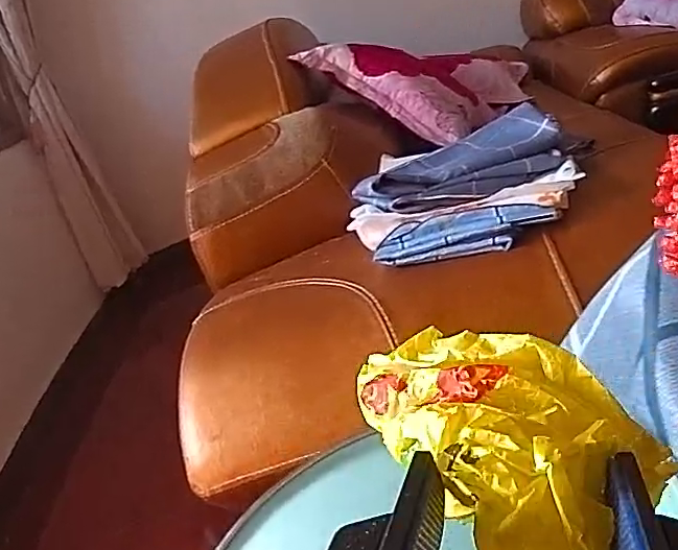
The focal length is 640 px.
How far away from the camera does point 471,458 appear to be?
111 mm

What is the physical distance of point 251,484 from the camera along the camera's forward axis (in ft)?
2.881

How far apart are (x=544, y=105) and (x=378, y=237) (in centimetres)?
90.8

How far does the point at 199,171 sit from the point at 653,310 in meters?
1.184

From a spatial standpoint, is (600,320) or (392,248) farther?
(392,248)

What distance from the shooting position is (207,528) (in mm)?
1275

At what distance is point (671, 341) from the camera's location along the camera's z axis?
0.269 metres

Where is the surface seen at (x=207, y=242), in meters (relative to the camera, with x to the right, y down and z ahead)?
(-0.264, -0.065, 1.267)

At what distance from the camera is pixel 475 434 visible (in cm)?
11.5

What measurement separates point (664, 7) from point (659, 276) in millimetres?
2003

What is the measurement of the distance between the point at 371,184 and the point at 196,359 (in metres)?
0.396

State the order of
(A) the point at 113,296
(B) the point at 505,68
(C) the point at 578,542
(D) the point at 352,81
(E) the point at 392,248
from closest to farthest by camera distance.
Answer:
(C) the point at 578,542
(E) the point at 392,248
(D) the point at 352,81
(B) the point at 505,68
(A) the point at 113,296

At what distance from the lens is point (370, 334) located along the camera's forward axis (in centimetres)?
91.7

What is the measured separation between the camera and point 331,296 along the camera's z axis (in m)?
1.006

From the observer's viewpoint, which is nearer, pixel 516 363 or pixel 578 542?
pixel 578 542

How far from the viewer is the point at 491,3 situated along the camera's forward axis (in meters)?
2.468

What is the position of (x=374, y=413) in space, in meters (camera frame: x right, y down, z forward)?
(0.008, 0.034, 0.155)

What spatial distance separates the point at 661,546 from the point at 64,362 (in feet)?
7.700

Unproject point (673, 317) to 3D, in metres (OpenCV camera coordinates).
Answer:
(0.161, 0.020, 0.283)

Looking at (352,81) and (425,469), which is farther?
(352,81)

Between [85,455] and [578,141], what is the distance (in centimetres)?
156.1

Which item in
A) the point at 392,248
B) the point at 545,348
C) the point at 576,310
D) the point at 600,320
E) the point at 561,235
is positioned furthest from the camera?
the point at 392,248

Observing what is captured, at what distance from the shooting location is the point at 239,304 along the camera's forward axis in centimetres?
110.9
